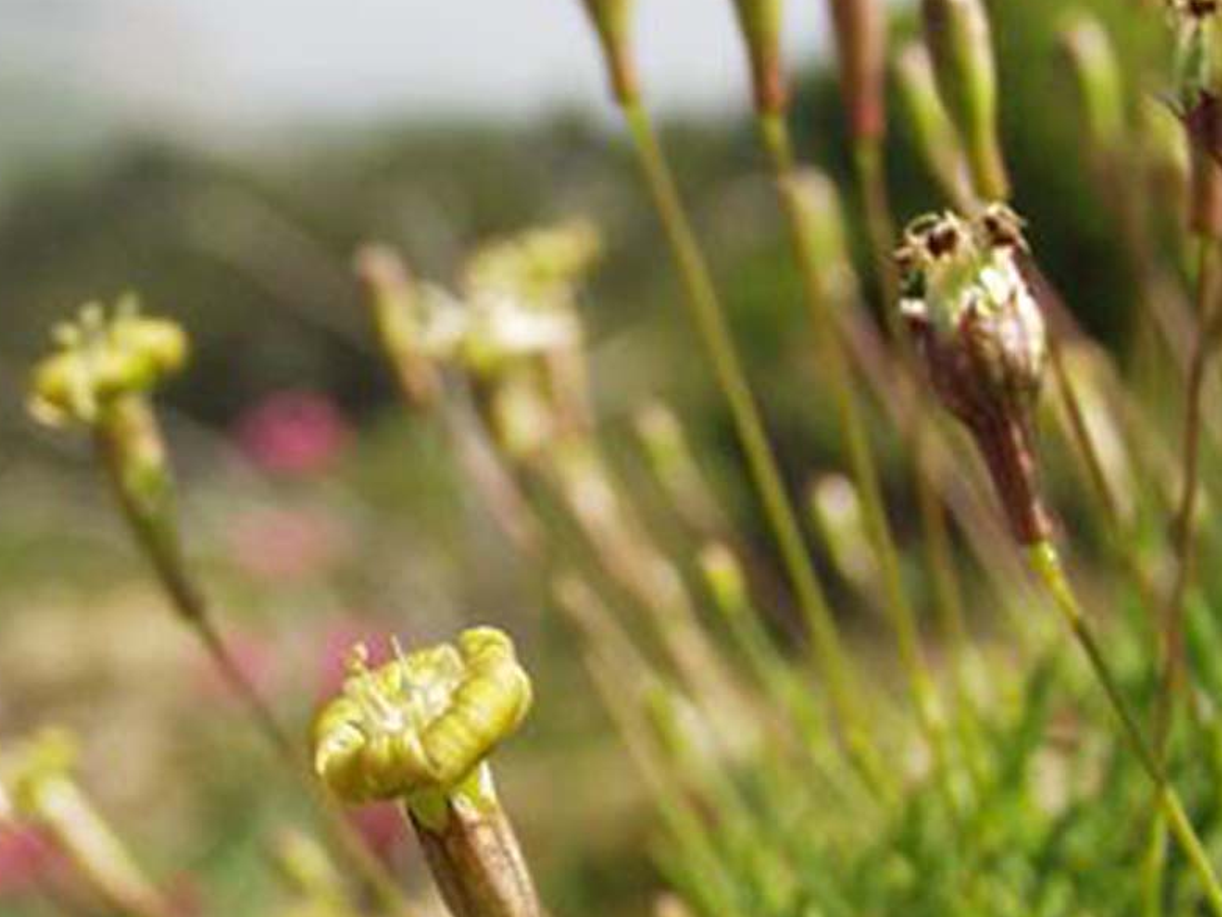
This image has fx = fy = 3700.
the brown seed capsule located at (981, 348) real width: 0.006 meters.
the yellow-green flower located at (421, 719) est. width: 0.010 meters.
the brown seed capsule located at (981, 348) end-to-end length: 0.016 meters.
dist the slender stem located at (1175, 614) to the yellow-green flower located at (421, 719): 0.042 meters.
